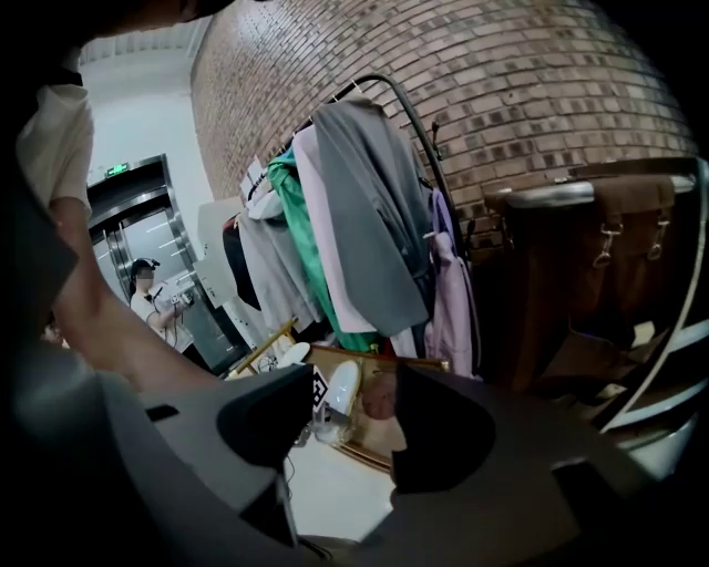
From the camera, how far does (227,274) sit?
52.71 inches

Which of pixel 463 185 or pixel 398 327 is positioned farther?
pixel 463 185

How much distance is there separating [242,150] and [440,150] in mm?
1572

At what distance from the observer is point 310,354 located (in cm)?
68.6

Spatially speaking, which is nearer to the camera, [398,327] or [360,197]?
[360,197]

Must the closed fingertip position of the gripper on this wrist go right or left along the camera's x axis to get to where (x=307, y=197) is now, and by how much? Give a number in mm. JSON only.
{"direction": "left", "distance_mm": 87}

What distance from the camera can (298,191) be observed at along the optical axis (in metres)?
0.391

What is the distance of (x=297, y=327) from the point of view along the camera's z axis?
2.747 ft

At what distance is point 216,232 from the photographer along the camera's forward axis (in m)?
1.288

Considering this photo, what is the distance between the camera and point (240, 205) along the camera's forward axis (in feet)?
4.679

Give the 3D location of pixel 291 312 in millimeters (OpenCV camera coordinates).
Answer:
(-307, 164, 809)

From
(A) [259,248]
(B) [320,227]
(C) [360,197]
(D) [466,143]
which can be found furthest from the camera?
(A) [259,248]

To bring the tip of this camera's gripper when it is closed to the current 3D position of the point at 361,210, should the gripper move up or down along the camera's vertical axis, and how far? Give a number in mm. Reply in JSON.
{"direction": "up", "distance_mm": 174}

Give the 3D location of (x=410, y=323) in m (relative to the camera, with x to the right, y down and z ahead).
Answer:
(0.119, 0.089, 0.325)

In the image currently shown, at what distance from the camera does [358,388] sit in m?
0.441

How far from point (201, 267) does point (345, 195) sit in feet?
5.213

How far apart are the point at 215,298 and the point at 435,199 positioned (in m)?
1.700

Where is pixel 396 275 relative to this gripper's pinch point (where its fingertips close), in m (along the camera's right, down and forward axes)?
(0.086, -0.063, 0.190)

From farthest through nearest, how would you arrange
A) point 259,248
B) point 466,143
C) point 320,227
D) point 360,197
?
point 259,248, point 466,143, point 320,227, point 360,197

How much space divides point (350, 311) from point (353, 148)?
0.346m

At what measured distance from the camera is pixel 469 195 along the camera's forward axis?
485mm

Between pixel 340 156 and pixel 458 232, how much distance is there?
33.1cm

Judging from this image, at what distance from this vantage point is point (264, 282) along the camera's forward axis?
28.42 inches

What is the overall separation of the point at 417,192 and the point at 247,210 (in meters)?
0.690

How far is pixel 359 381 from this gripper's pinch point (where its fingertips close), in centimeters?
43.8

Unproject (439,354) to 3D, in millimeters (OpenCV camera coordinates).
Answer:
(242, 208, 412)
